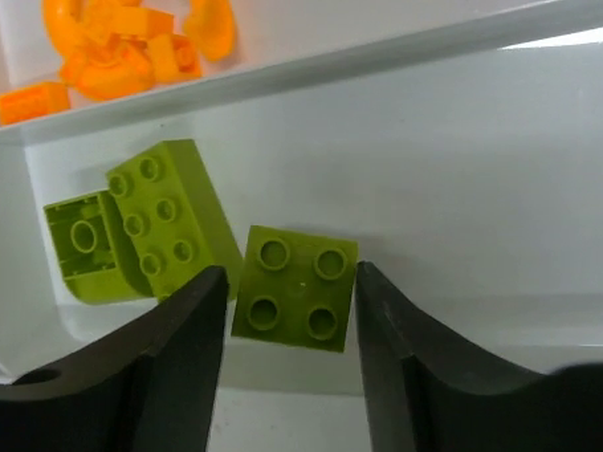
What's the distance from my viewpoint to the spot at pixel (x=221, y=179) in cm? Just the number.
=> 20.3
Which one is closer up, the spot at pixel (x=347, y=435) or the spot at pixel (x=338, y=64)?
=> spot at pixel (x=338, y=64)
What's the depth of the spot at pixel (x=53, y=82) in this frame in cm? Just the number.
=> 21.7
Work out how far the spot at pixel (x=377, y=200) is from the camera's viewpoint. I need it in cm. Just the number.
=> 18.0
